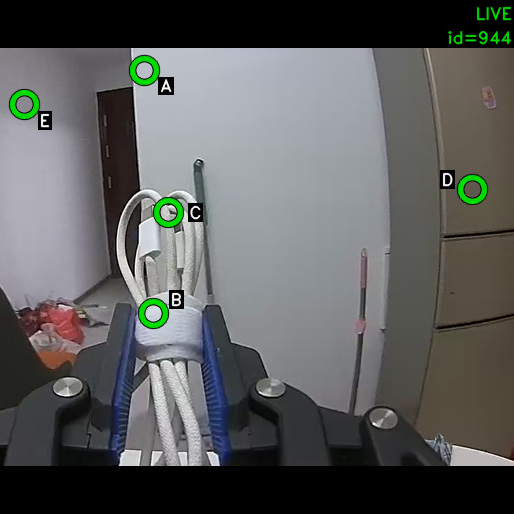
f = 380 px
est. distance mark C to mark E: 118.0 in
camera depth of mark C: 5.0 in
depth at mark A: 49.5 in
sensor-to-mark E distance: 90.8 in
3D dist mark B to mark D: 39.2 in
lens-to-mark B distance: 4.0 in
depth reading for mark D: 34.2 in
